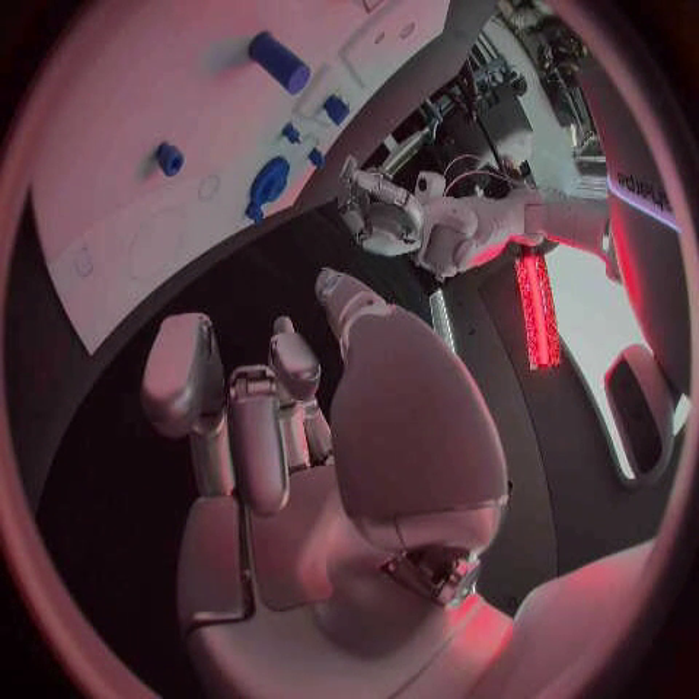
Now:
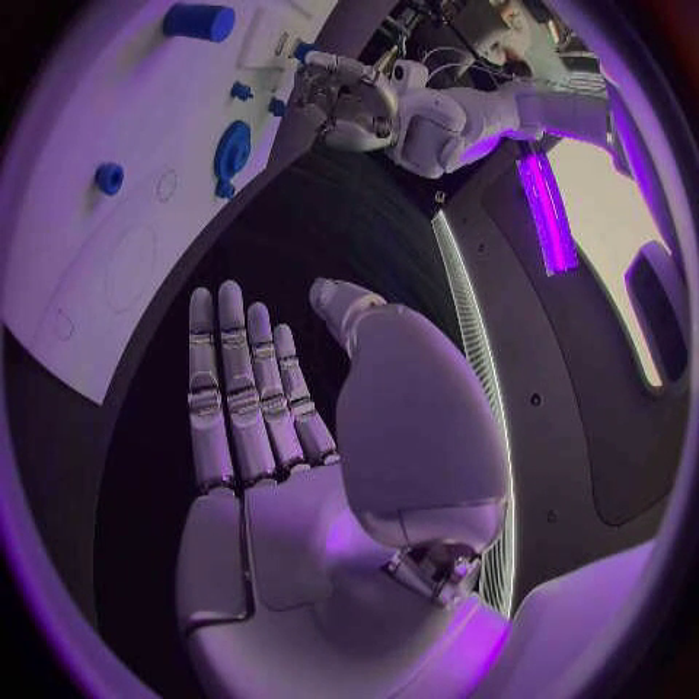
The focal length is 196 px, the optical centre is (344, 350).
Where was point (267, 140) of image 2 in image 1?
[299, 183]
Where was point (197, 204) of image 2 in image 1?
[226, 215]
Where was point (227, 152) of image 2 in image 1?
[266, 181]
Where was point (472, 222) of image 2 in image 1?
[467, 306]
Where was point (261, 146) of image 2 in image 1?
[293, 186]
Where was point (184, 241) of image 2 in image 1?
[207, 243]
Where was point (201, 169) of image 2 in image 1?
[240, 186]
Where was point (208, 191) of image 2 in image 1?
[240, 208]
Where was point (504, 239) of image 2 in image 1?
[495, 328]
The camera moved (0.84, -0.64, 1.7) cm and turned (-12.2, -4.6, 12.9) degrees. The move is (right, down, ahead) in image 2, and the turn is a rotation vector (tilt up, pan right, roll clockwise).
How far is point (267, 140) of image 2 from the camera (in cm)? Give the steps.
In image 1: (299, 183)
Lens distortion: too large to triangulate
Estimated depth ≈ 24.8 cm
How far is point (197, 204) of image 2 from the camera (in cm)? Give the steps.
In image 1: (226, 215)
Lens distortion: too large to triangulate
Estimated depth ≈ 16.8 cm
